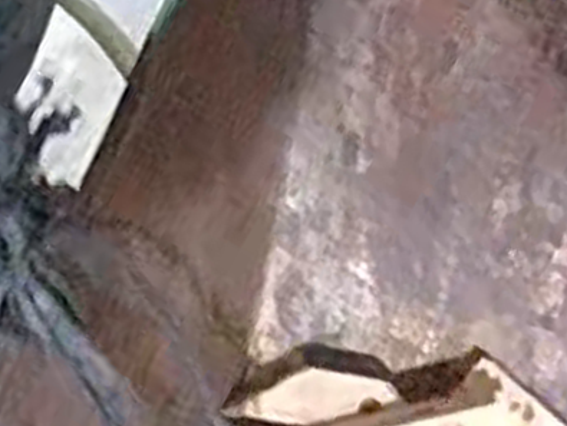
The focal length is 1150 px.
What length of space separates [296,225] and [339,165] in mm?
35

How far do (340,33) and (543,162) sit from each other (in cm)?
10.3

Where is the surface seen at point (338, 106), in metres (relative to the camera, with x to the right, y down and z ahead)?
(0.024, -0.047, 0.507)

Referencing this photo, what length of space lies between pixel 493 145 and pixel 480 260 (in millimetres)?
53

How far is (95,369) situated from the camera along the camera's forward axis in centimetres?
29.9

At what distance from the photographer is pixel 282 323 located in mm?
533

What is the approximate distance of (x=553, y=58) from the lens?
1.539 feet

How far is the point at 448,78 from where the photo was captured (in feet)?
1.60

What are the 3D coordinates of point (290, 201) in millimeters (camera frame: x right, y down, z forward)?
(3, -5, 524)

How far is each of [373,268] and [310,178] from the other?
5.0cm

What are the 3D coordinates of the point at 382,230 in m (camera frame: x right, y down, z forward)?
(0.045, 0.008, 0.519)

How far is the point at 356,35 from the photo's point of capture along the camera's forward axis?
19.33 inches

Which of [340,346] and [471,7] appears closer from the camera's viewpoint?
[471,7]

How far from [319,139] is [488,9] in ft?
0.32

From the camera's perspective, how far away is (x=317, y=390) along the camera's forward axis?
484 millimetres

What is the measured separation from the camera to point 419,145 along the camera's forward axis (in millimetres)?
503

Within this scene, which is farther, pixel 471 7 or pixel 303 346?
pixel 303 346

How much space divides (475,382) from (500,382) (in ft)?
0.04

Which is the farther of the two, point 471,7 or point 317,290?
point 317,290

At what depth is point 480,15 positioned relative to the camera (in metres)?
0.47

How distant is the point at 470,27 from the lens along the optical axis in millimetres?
474
